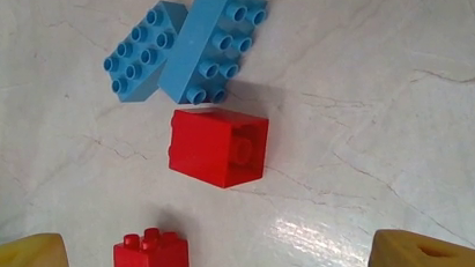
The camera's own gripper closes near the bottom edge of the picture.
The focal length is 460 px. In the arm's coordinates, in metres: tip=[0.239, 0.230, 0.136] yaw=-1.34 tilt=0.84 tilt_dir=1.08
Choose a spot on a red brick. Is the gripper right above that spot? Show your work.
Red brick: pixel (216, 146)
Going straight down, the gripper lands at: (410, 181)
Offset right in the picture ≈ -0.079 m
Offset up in the picture ≈ 0.014 m
Picture right, in the arm's axes = (cos(yaw), sin(yaw)) = (cos(-1.34), sin(-1.34)) = (0.229, -0.973)
Picture up, in the arm's axes = (-sin(yaw), cos(yaw)) = (0.973, 0.229)
Move = offset right × picture right + offset up × picture up = -0.079 × (0.229, -0.973) + 0.014 × (0.973, 0.229) = (-0.004, 0.080) m
New position = tip + move = (0.239, 0.230) + (-0.004, 0.080) = (0.235, 0.310) m
Distance to move = √((-0.004)² + 0.080²) = 0.080 m
Lined up (within 0.02 m)? 0.080 ≥ 0.02, so no
